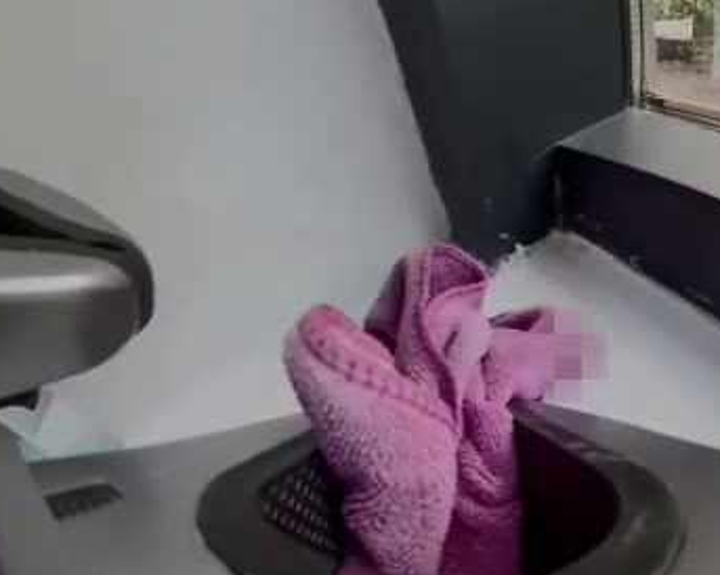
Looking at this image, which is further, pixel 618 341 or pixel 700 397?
pixel 618 341

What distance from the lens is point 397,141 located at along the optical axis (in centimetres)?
14.6

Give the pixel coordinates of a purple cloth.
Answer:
(414, 469)

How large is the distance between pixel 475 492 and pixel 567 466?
1.02 inches

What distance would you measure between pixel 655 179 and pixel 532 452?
10.1cm

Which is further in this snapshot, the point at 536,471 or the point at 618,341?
the point at 618,341

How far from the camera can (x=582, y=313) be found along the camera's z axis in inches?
4.34

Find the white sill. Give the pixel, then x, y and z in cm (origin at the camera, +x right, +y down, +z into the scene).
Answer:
(695,355), at (11.8, 3.1, 7.5)

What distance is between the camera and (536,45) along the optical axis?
0.288ft

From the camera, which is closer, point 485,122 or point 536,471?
point 536,471

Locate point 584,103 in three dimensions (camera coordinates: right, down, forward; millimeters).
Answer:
(102, -85, 107)

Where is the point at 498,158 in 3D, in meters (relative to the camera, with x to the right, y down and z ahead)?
(0.055, -0.052, 0.113)

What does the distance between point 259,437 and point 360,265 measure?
0.111 meters

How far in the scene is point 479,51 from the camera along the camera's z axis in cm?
8.6

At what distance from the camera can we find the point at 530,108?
0.337 ft

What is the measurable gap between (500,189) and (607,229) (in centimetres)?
5.4

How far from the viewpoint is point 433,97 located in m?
0.106

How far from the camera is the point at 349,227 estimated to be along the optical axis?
0.167 m

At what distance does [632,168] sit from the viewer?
83 millimetres
